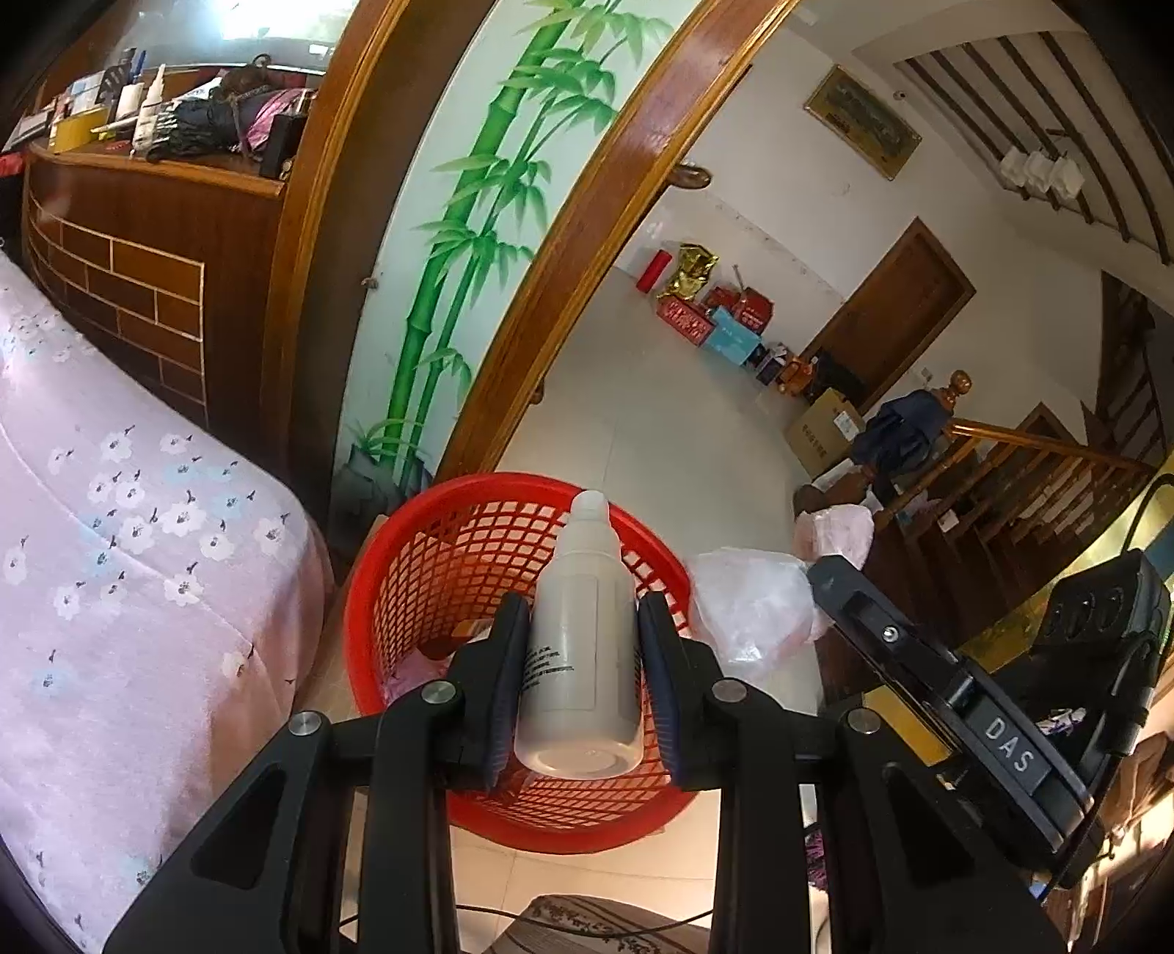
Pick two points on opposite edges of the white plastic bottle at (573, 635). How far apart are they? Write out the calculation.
Real size ≈ 2.6 cm
Opposite edges: (529, 635), (637, 635)
Size in pixels = 637 - 529 = 108 px
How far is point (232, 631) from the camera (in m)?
0.163
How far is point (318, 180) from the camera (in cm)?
27.1
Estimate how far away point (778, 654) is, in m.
0.140
